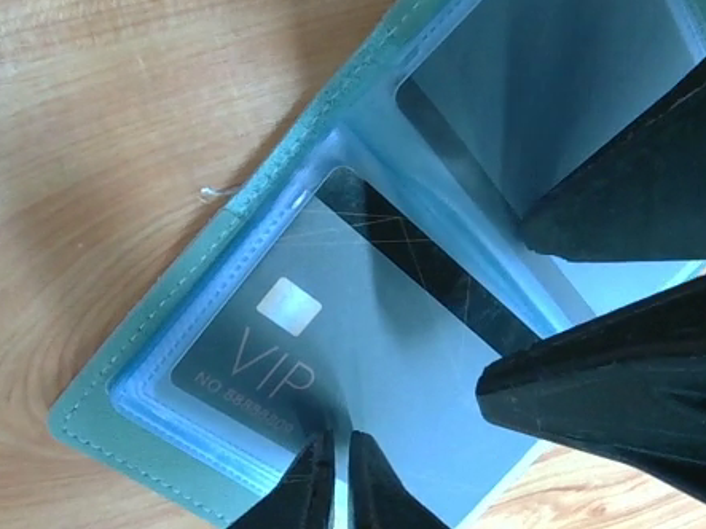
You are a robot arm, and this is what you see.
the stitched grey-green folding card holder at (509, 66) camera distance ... 0.133 m.
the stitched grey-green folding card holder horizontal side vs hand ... Right.
